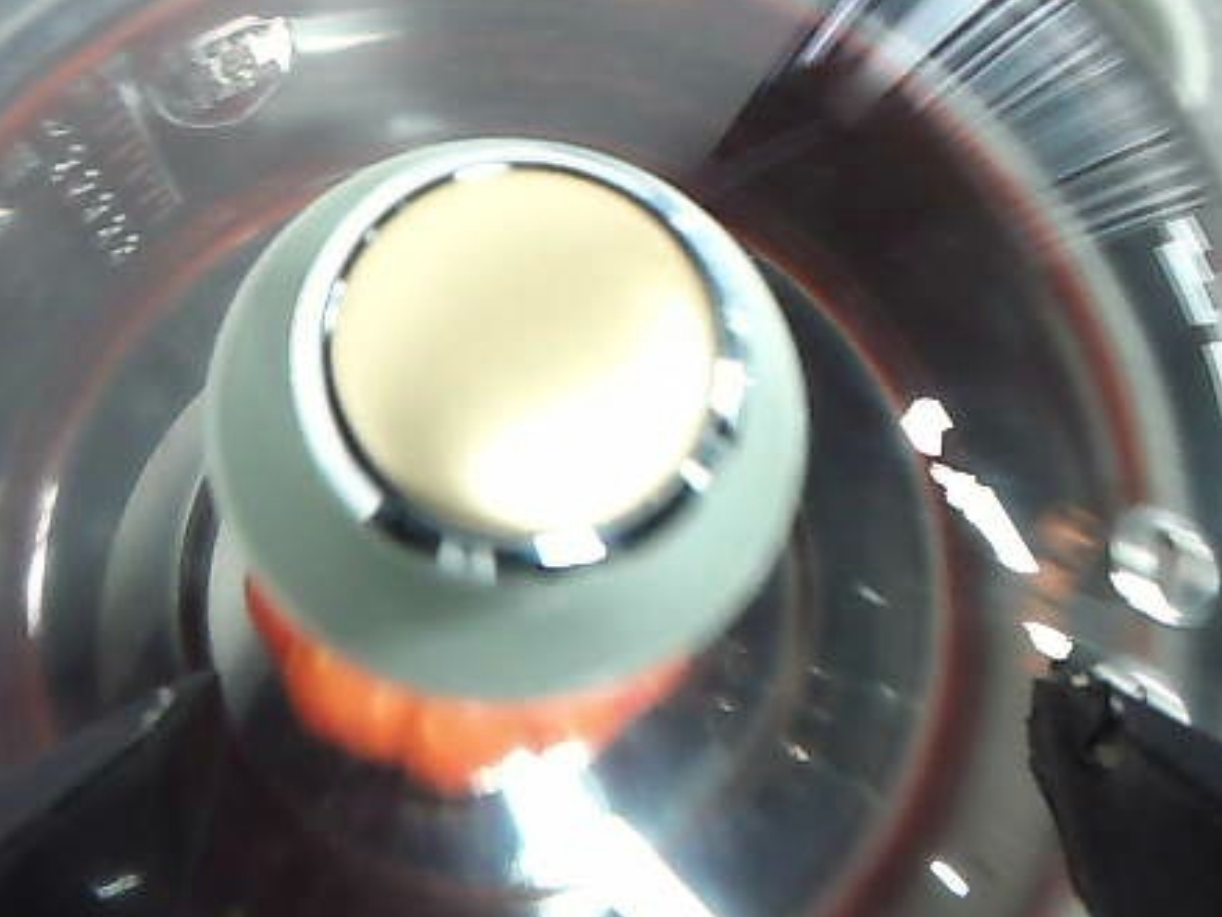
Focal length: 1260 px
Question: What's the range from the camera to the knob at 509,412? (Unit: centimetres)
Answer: It's 13.2 centimetres away.

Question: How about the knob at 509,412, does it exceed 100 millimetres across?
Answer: No.

